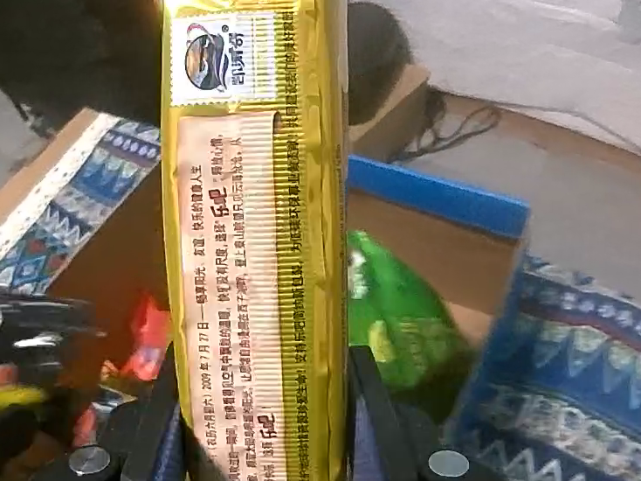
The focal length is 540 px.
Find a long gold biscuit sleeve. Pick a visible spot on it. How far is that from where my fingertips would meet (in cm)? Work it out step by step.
Where the fingertips would meet: pixel (274, 375), depth ≈ 12.9 cm
Long gold biscuit sleeve: pixel (258, 274), depth ≈ 9.0 cm
Forward = object depth - fingertip depth = 9.0 - 12.9 = -3.9 cm
Right of the fingertips ≈ -0.3 cm
Down from the fingertips ≈ -2.8 cm
Straight-line distance = √(forward² + right² + down²) = √((-3.9)² + (-0.3)² + (-2.8)²) = 4.8 cm
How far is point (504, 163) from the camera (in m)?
0.866
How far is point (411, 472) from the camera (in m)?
0.075
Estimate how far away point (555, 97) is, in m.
0.805
